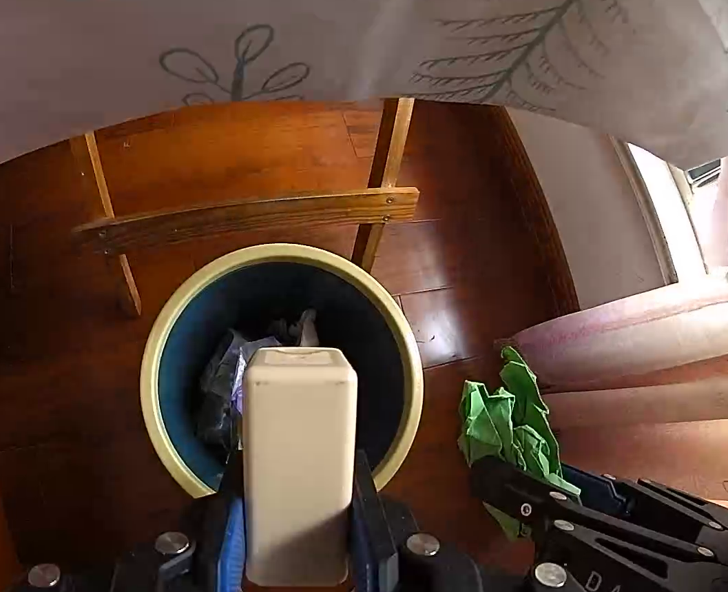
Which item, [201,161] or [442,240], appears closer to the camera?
[201,161]

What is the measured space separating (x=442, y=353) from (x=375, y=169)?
311 mm

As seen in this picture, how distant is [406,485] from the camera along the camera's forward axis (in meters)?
0.600

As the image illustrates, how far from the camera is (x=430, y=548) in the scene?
73 millimetres

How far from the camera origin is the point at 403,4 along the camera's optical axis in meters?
0.083

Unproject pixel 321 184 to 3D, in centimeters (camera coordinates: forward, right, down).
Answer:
(68.8, -6.6, -18.6)

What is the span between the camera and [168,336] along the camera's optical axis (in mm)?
321

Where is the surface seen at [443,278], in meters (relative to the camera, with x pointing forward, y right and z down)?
(0.711, 0.135, -0.031)

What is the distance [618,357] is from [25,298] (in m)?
0.797

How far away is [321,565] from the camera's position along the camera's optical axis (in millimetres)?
86

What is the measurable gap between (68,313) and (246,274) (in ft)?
1.129

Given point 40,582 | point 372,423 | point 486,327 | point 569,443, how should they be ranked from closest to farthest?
point 40,582 → point 372,423 → point 569,443 → point 486,327

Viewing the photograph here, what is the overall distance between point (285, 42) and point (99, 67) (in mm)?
45

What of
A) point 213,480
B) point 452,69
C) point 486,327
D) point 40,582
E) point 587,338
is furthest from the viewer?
point 486,327

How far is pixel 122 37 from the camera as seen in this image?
2.76 inches

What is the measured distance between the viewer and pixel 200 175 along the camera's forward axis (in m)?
0.625

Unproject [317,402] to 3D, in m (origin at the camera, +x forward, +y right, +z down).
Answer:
(0.085, -0.009, 0.022)

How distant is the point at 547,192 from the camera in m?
0.717

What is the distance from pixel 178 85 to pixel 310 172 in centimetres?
61.3

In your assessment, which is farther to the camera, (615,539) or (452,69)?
(452,69)

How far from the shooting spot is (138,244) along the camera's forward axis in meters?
0.428

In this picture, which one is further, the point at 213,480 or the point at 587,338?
the point at 587,338

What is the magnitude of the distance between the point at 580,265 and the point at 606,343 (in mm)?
273
